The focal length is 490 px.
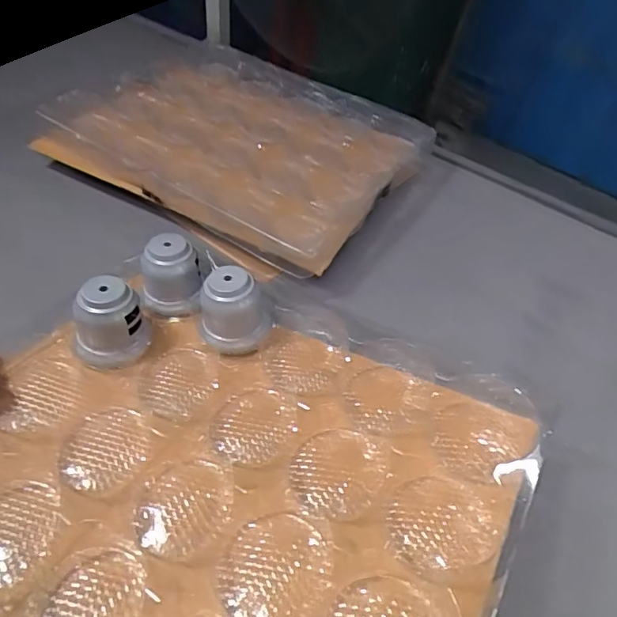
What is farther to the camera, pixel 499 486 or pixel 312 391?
pixel 312 391

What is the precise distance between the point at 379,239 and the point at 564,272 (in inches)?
13.81

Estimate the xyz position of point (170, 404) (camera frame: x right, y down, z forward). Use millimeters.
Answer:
(-156, 109, 555)

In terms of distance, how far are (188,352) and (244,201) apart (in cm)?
27.2

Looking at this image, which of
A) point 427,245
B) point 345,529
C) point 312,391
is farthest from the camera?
point 427,245

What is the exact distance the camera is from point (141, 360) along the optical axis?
598 mm

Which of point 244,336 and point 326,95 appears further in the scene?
point 326,95

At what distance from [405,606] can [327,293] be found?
1.324ft

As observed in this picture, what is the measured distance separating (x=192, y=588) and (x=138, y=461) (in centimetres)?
14.1

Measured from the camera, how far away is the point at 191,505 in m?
0.47

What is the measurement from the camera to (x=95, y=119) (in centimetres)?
89.4

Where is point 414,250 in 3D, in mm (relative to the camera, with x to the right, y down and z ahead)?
(176, -97, 818)

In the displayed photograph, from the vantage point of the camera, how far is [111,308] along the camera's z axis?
55.6 cm

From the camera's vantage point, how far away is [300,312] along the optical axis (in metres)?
0.65

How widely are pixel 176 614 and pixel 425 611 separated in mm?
201

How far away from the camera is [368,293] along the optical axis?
74.1 cm

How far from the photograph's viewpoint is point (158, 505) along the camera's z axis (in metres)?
0.46

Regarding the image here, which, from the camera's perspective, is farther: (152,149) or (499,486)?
(152,149)

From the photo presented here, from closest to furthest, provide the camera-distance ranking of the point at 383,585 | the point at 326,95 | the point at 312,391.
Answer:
the point at 383,585
the point at 312,391
the point at 326,95

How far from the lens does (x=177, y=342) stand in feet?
2.02

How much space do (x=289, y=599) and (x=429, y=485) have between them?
6.43 inches

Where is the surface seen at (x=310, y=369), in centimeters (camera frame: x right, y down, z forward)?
(0.2, 7.3, 58.5)

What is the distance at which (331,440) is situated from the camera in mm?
520
